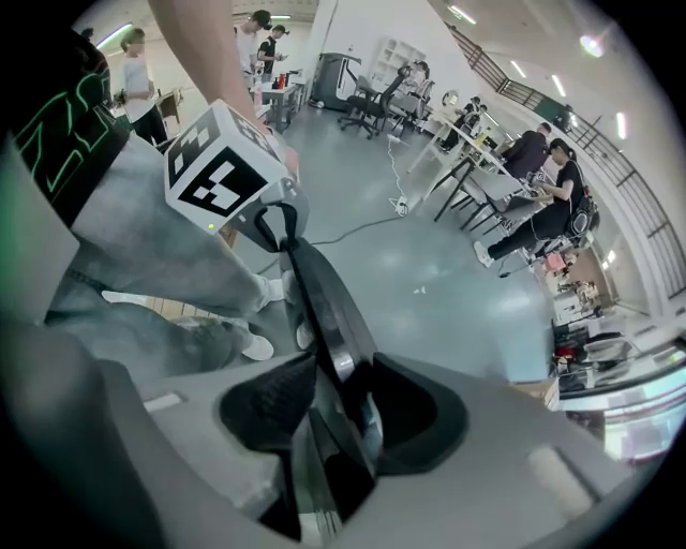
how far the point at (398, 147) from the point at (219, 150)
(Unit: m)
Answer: About 2.88 m.
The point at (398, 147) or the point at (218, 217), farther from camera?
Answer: The point at (398, 147) is farther.
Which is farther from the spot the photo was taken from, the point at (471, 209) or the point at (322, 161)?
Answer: The point at (471, 209) is further.
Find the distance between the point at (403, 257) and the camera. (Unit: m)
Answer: Its depth is about 1.10 m.
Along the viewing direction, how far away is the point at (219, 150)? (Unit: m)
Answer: Roughly 0.07 m.
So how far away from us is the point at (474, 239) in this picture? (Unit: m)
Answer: 1.54 m.
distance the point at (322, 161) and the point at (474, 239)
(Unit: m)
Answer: ~1.84 m
